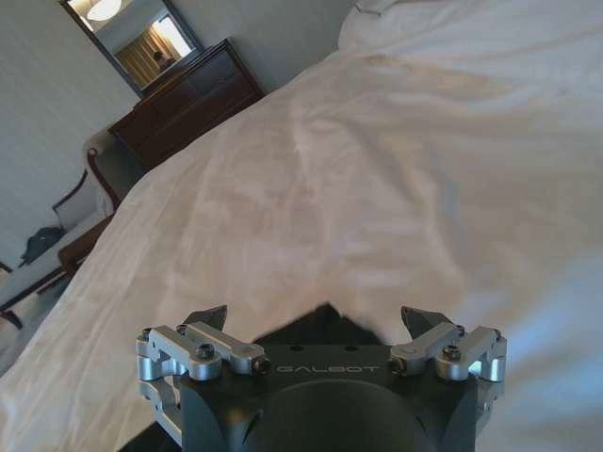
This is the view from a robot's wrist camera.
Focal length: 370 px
(1) I need to know: is the spot at [49, 111] nearer the camera than the spot at [455, 64] is?
A: No
B: Yes
Solution: A
(2) How far back from the lens is the spot at [184, 234]?
A: 61.1 inches
B: 28.6 inches
C: 130.4 inches
Solution: B
(3) Does the camera see the spot at [509, 115] from a shorter distance than the spot at [113, 111]?
A: Yes
B: No
Solution: A
